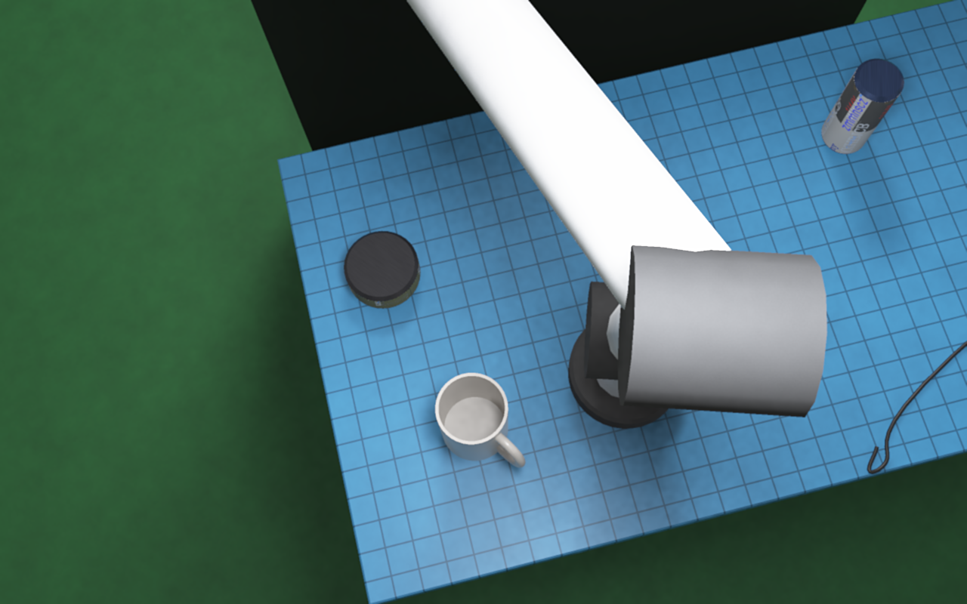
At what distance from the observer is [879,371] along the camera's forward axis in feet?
3.79

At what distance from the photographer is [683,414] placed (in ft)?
3.76

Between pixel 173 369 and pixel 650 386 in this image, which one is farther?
pixel 173 369

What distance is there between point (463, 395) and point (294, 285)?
3.040 ft

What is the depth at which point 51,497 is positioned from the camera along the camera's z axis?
1876 millimetres

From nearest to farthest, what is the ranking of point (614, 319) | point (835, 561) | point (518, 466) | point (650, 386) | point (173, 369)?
1. point (650, 386)
2. point (614, 319)
3. point (518, 466)
4. point (835, 561)
5. point (173, 369)

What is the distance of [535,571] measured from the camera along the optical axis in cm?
181.4

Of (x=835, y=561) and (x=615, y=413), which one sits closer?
(x=615, y=413)

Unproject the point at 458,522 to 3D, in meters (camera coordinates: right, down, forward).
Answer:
(-0.026, 0.237, 1.116)

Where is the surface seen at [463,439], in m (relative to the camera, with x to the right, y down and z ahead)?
(-0.022, 0.150, 1.139)

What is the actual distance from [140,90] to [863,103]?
1.51 metres

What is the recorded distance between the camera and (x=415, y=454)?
3.738ft

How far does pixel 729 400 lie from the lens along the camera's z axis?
0.58 metres

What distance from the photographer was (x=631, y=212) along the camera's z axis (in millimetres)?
617

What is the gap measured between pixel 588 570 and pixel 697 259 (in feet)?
4.36

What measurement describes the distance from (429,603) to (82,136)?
45.58 inches

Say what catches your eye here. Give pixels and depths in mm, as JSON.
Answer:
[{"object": "can", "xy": [862, 106], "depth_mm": 1132}]

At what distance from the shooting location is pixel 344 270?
1175 millimetres
